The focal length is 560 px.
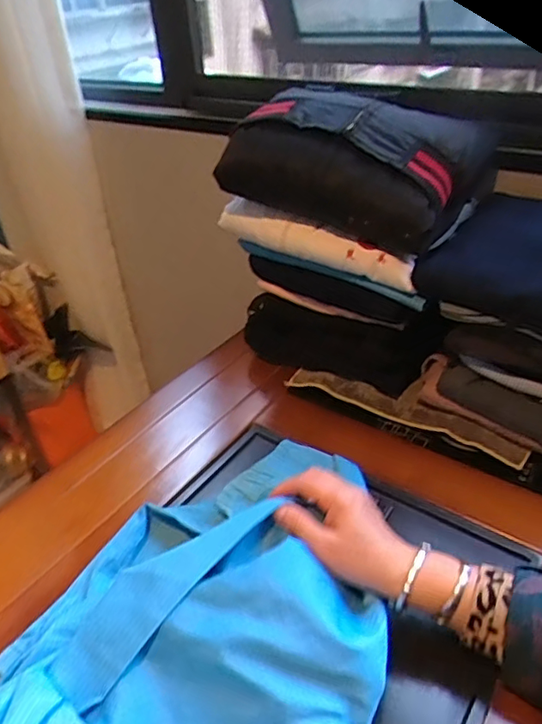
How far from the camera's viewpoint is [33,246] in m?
1.104

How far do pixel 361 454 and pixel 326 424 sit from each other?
0.191ft

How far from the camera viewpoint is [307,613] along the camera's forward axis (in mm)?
419

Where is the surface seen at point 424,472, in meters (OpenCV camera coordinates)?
(0.167, 0.121, 0.609)

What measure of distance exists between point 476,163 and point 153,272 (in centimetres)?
74.4

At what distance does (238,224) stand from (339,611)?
16.84 inches

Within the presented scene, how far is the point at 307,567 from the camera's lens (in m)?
0.447

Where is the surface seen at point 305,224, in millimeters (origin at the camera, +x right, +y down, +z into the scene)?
(37, -148, 603)

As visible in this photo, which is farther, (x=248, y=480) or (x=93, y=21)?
(x=93, y=21)

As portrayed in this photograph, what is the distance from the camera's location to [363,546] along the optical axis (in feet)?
1.466

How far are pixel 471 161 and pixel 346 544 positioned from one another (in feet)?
1.231

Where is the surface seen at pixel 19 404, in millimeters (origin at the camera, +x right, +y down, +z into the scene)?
(-513, 88, 1147)

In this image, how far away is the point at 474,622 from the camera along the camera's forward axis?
1.373 ft

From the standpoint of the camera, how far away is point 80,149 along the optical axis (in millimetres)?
942

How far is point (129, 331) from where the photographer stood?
44.73 inches

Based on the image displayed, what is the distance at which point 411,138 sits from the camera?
0.516 m

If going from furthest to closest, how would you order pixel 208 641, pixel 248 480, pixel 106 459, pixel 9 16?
1. pixel 9 16
2. pixel 106 459
3. pixel 248 480
4. pixel 208 641

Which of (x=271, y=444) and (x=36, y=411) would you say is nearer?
(x=271, y=444)

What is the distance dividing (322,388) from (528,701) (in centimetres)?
38.1

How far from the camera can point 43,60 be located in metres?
0.863

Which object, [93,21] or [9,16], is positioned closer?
[9,16]

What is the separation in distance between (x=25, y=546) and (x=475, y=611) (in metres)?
0.433

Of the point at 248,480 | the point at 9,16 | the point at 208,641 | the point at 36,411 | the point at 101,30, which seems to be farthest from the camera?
the point at 36,411
